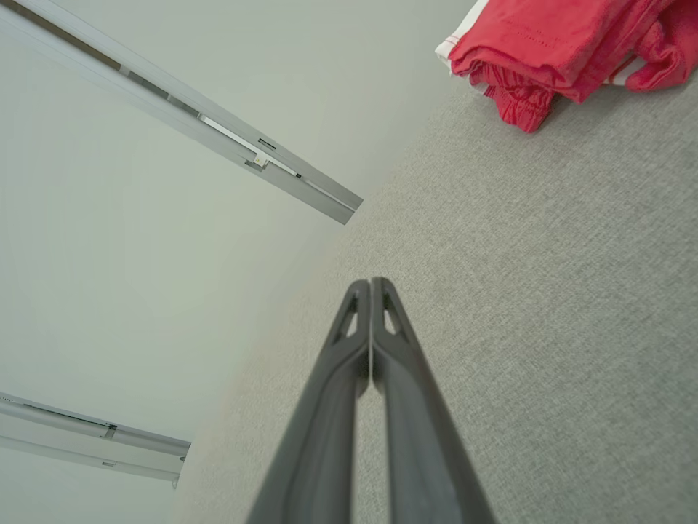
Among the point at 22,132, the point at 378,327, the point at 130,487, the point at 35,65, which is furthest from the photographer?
the point at 130,487

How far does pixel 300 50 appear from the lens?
0.623 meters

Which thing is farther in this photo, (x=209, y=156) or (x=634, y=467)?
(x=209, y=156)

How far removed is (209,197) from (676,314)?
2.523 ft

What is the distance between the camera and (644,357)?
134 millimetres

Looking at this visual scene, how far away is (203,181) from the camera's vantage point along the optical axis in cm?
73.6

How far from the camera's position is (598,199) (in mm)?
175

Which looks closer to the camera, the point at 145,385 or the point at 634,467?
the point at 634,467

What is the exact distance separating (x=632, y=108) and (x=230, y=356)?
1.028 metres

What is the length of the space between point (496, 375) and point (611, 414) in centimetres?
5.2

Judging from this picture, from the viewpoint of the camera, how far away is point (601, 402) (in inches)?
5.52

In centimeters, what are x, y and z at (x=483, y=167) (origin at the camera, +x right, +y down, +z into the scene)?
(9.9, -7.0, 26.2)

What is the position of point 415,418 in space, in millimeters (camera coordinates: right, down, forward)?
(12, 28, 63)

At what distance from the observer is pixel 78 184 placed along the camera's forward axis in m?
0.712

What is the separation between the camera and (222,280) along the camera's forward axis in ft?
2.872

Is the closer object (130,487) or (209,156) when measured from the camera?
(209,156)

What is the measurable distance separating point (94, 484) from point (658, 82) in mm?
1528

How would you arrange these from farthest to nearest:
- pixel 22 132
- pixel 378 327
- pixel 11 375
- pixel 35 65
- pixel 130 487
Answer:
pixel 130 487 → pixel 11 375 → pixel 22 132 → pixel 35 65 → pixel 378 327

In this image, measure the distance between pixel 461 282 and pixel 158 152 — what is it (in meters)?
0.683

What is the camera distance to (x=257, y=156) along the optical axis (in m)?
0.718

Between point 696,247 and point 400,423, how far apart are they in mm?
149

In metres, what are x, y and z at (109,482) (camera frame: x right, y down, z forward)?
(-0.761, 0.700, 1.124)

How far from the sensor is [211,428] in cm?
55.2
